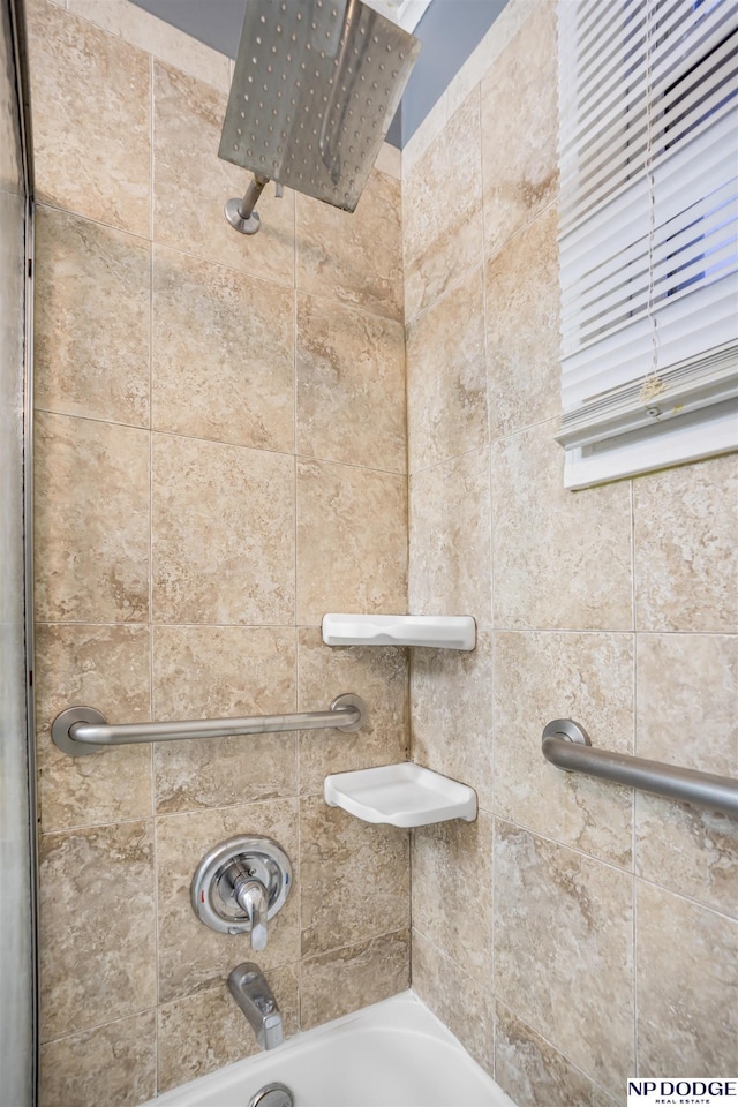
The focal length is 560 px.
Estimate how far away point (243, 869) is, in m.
0.990
